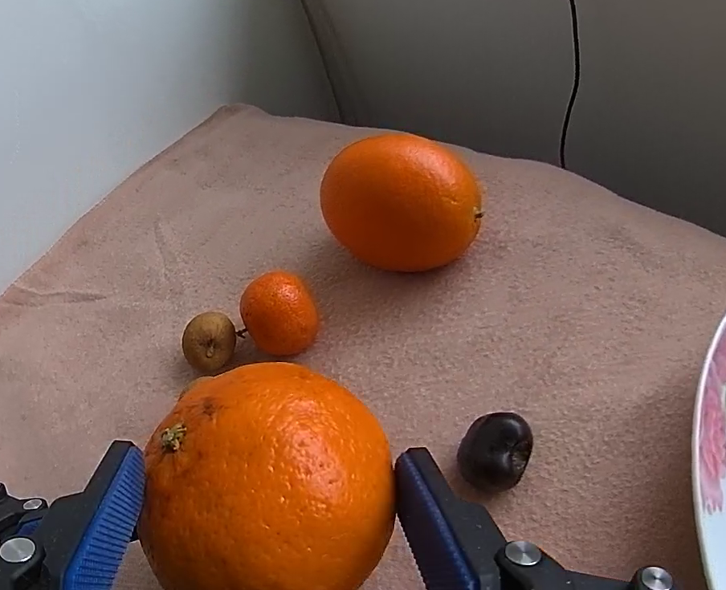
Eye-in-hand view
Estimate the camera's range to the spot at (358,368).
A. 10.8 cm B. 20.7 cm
B

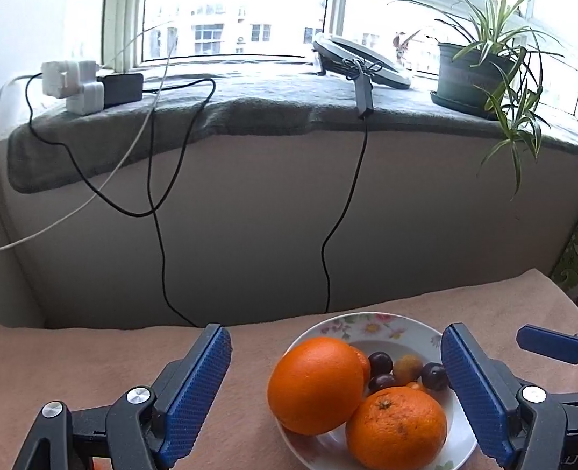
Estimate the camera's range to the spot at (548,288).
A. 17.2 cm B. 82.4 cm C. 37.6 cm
C

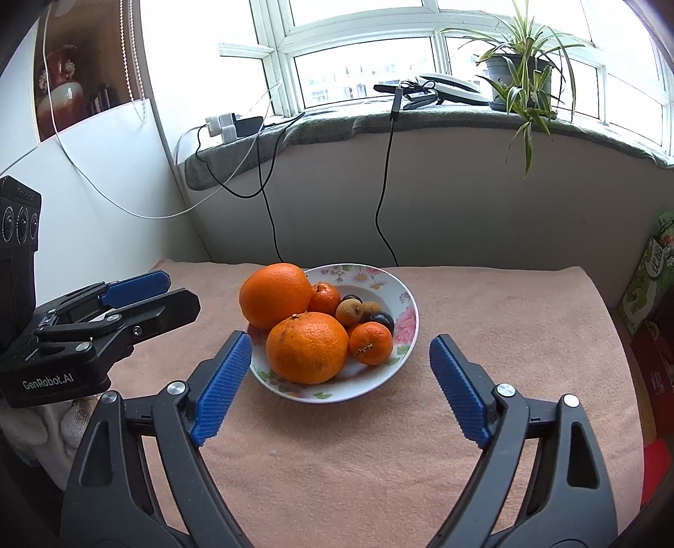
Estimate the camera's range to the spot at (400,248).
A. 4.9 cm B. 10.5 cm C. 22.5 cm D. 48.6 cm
D

